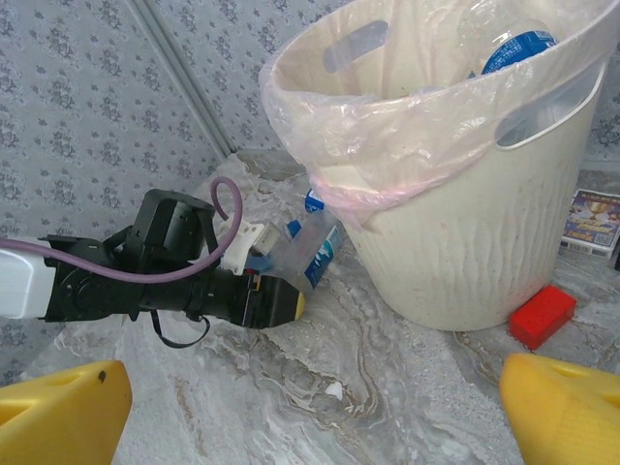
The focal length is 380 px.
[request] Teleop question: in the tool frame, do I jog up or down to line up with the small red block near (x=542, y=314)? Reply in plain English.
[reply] Move the gripper down.
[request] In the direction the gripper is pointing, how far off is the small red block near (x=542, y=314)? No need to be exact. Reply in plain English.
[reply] 23 centimetres more.
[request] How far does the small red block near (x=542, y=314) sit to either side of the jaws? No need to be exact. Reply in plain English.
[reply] That's 23 centimetres right.
